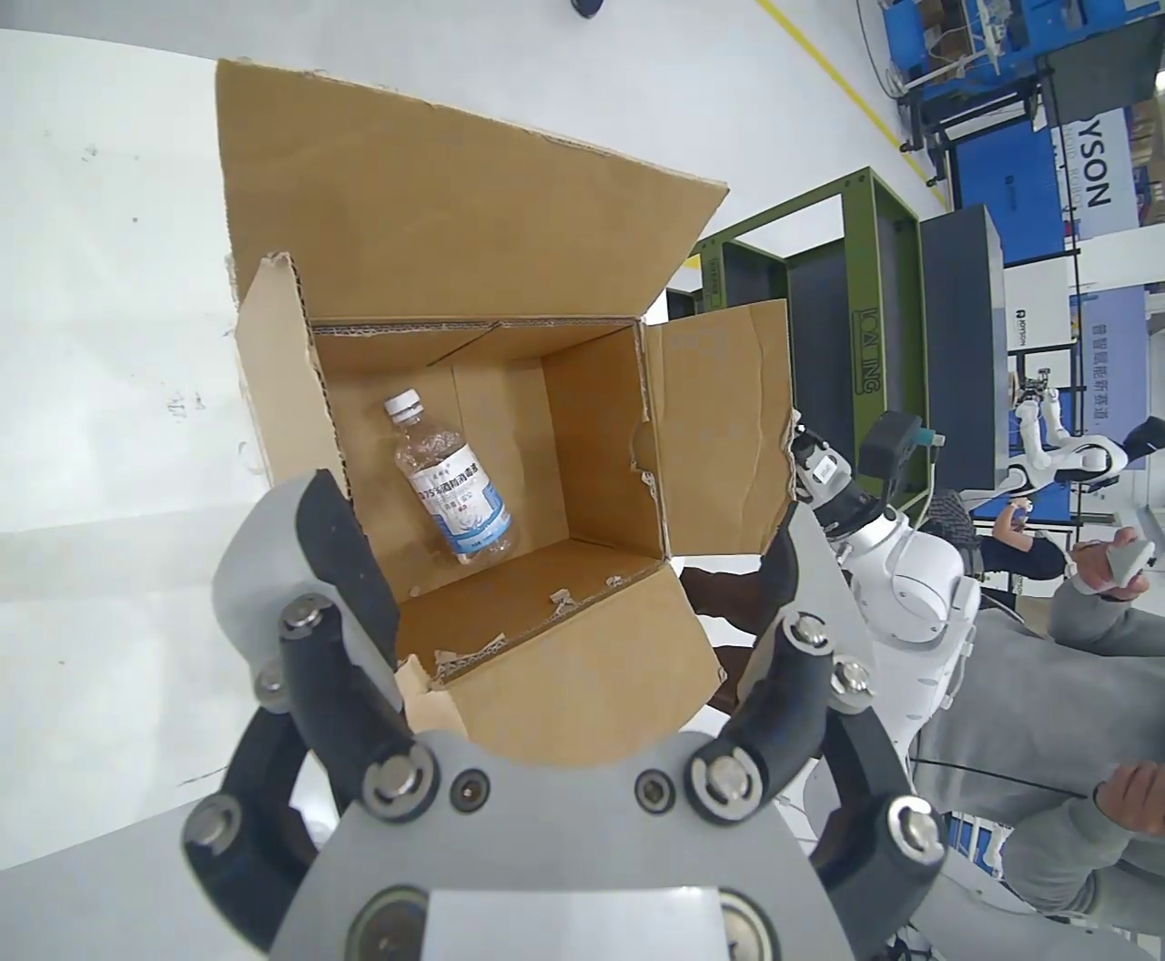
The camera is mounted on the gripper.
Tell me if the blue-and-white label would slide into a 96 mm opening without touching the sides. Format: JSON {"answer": true}
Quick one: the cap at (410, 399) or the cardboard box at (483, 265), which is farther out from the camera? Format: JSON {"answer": "cap"}
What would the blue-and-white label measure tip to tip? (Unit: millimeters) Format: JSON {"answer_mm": 79}
